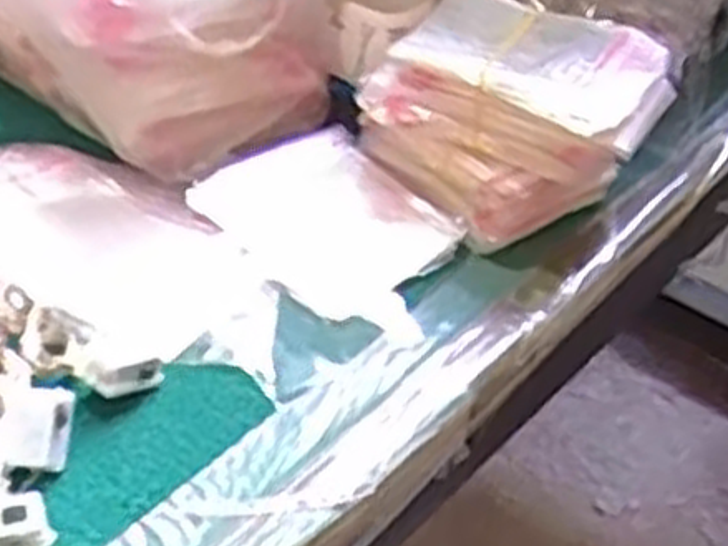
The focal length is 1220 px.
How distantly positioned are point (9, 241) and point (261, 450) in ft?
0.470

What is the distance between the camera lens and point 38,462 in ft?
1.395

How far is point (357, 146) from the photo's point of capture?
57.7 centimetres

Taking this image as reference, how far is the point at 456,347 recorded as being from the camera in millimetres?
495

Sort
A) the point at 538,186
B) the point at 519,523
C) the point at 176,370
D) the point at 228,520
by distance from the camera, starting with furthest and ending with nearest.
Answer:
the point at 519,523 → the point at 538,186 → the point at 176,370 → the point at 228,520

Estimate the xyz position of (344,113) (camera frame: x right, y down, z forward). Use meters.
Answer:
(-0.009, -0.076, 0.585)

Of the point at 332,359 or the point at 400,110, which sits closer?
the point at 332,359

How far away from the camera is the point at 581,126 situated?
1.636 feet

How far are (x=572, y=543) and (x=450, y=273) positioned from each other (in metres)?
0.674

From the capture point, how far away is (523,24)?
1.823ft

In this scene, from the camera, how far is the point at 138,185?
0.552 m

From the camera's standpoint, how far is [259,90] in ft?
1.893

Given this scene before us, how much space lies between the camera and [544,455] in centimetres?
124.4

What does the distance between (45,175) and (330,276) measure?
13.5 centimetres

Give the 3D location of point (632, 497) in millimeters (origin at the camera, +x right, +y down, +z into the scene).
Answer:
(264, 221, 1189)

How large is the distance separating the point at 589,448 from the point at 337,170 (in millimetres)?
773

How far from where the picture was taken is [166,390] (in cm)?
46.5

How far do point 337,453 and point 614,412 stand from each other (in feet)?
3.007

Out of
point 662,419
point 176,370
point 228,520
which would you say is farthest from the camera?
point 662,419

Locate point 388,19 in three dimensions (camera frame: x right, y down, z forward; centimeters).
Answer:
(1.2, -12.0, 57.7)

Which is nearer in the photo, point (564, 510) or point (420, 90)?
point (420, 90)

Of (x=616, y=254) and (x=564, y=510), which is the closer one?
(x=616, y=254)

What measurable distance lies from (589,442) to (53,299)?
88.0 cm
